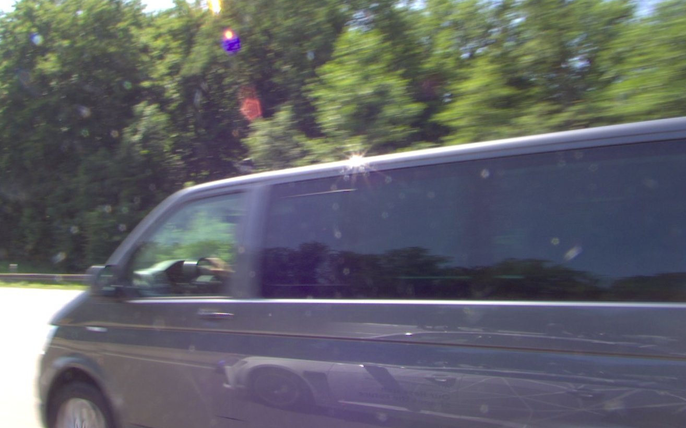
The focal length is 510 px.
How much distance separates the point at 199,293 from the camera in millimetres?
2719

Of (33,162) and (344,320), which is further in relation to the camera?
(33,162)

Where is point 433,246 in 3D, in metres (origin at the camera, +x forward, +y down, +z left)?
(2.24, 0.14, -0.38)

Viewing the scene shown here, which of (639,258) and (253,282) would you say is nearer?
(639,258)

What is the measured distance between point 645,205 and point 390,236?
3.04 feet

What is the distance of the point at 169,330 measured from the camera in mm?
2797

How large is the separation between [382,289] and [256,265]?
30.3 inches

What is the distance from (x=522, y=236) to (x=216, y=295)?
1386 mm

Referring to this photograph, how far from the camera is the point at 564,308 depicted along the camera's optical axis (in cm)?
192

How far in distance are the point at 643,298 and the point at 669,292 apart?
0.32ft

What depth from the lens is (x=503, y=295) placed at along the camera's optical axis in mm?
2004

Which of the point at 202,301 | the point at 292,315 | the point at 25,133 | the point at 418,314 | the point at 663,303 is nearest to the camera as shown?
the point at 663,303

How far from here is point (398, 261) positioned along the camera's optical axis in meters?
2.25

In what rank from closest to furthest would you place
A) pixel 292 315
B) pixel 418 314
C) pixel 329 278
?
pixel 418 314 → pixel 292 315 → pixel 329 278

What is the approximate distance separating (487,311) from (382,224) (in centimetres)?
61

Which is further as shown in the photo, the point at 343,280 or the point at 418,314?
the point at 343,280

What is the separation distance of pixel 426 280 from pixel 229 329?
3.48 ft

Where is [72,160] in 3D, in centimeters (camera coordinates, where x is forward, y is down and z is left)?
(4429, -465, 2426)

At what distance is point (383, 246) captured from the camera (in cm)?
227

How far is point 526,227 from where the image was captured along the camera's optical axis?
210 centimetres

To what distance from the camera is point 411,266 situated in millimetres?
2191

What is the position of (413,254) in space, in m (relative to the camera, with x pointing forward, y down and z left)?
(2.30, 0.18, -0.31)

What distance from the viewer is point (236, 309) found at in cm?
253
